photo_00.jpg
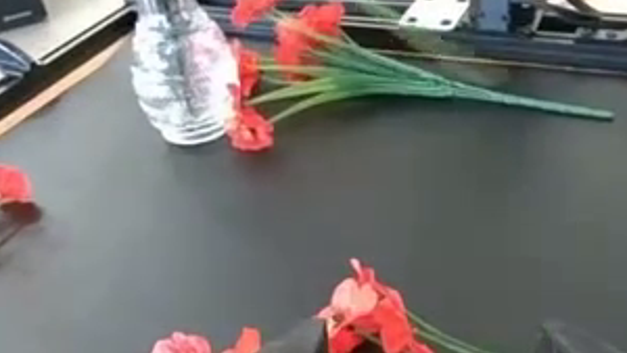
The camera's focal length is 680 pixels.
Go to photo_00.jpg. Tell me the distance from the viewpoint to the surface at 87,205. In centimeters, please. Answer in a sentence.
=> From where the picture was taken, the surface at 87,205 is about 46 cm away.
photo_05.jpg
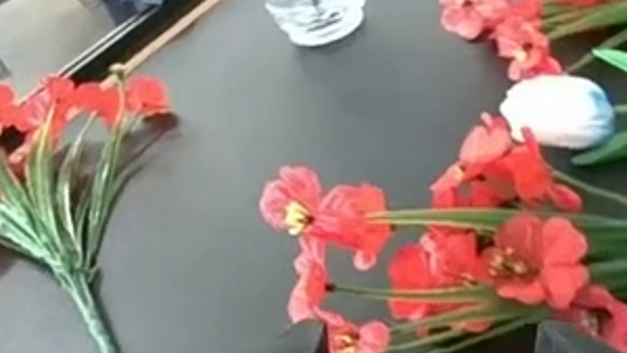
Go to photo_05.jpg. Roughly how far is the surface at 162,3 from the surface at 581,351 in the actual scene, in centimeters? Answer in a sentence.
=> The surface at 581,351 lies at a distance from the surface at 162,3 of about 58 cm.
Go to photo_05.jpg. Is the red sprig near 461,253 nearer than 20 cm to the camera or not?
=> No.
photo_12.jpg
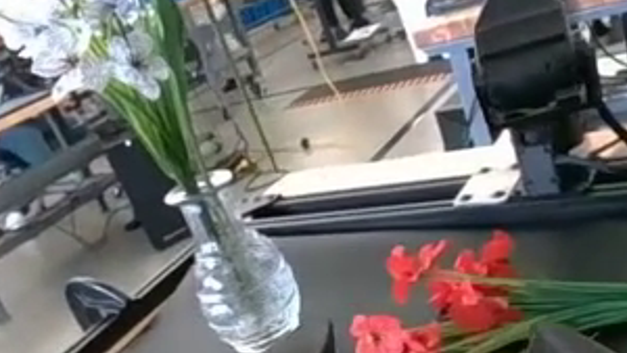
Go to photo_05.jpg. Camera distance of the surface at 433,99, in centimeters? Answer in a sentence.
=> In camera coordinates, the surface at 433,99 has a depth of 39 cm.
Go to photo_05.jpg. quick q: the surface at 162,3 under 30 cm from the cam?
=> No.
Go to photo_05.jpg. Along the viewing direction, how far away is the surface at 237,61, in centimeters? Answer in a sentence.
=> From where the picture was taken, the surface at 237,61 is about 52 cm away.
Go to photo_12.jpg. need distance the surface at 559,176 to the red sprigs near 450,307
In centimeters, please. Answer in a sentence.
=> The Euclidean distance from the surface at 559,176 to the red sprigs near 450,307 measures 18 cm.
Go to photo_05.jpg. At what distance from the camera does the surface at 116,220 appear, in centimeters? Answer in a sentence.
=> From the lens, the surface at 116,220 is about 40 cm away.
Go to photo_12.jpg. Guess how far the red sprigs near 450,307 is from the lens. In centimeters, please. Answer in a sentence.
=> The red sprigs near 450,307 is at a depth of 41 cm.
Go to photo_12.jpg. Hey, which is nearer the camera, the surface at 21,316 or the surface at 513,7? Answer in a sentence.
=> Of the surface at 21,316 and the surface at 513,7, the lower depth value goes to the surface at 513,7.
